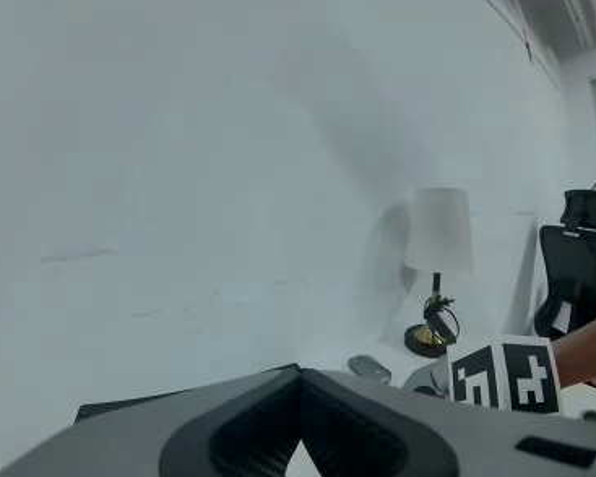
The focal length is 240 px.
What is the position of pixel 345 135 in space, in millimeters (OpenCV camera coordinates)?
(98, -217, 489)

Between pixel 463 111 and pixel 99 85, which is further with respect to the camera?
pixel 463 111

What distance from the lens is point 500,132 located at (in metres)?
0.782

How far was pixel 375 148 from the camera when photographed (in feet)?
1.720

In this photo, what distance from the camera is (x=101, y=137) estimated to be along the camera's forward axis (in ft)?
1.029

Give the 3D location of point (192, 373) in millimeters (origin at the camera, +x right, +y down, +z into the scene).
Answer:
(-199, 254, 401)

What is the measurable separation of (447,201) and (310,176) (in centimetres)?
29.8

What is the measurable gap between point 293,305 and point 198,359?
0.681 feet

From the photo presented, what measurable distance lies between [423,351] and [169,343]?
0.558 m

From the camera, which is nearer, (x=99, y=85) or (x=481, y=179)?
(x=99, y=85)

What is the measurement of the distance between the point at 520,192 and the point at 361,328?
1029 mm

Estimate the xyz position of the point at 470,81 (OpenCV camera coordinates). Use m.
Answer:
(0.599, -0.558, 0.677)

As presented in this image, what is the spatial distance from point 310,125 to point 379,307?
441mm

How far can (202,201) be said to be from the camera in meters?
0.390

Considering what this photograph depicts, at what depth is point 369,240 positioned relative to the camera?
0.537m

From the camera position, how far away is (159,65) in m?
0.336

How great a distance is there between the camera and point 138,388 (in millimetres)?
361

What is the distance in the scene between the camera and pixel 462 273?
18.83 inches

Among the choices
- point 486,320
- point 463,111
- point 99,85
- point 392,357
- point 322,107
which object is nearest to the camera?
point 99,85

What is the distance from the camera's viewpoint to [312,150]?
1.520 ft

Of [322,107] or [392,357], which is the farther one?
[392,357]

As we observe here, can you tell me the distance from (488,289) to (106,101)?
1243 millimetres

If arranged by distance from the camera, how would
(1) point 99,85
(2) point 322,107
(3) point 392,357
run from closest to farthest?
(1) point 99,85 → (2) point 322,107 → (3) point 392,357
